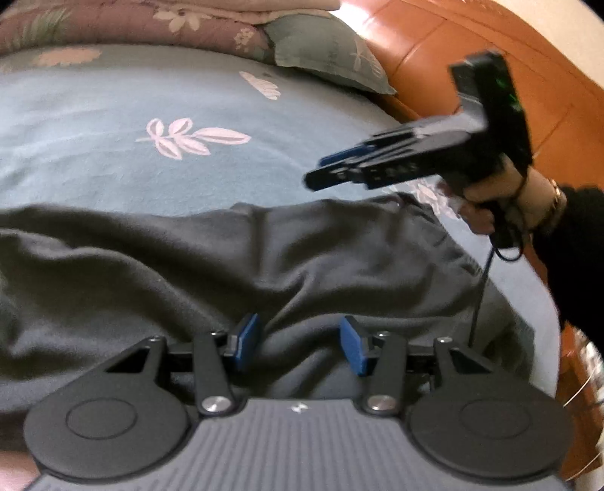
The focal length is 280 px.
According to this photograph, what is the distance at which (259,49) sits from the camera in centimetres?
58.3

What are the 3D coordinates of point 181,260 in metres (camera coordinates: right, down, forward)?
(-0.069, 0.003, 0.155)

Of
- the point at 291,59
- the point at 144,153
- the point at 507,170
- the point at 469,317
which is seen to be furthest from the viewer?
the point at 291,59

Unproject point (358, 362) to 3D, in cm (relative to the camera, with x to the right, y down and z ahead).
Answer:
(2.3, 4.2, 10.1)

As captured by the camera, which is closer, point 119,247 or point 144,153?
point 119,247

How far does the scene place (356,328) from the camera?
0.122m

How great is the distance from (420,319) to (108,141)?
0.316 m

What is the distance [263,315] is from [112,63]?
1.547ft

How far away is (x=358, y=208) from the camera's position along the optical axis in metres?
0.272

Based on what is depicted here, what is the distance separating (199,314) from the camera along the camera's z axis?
14.2 centimetres

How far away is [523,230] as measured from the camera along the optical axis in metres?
0.203

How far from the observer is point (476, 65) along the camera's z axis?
0.420 ft

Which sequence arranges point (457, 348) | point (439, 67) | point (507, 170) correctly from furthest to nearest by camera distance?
1. point (439, 67)
2. point (507, 170)
3. point (457, 348)

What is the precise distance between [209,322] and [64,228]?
0.111 meters

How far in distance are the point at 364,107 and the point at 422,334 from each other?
0.684m

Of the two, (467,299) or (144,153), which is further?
(467,299)

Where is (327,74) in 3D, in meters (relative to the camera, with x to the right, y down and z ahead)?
(0.075, -0.484, 0.640)

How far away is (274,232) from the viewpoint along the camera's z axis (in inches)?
8.21

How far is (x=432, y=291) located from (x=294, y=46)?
64.3 centimetres

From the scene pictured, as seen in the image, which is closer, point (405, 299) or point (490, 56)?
point (490, 56)

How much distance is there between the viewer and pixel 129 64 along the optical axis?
318 mm

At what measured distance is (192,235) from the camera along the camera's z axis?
169mm

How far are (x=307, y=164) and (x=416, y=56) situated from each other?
0.766m
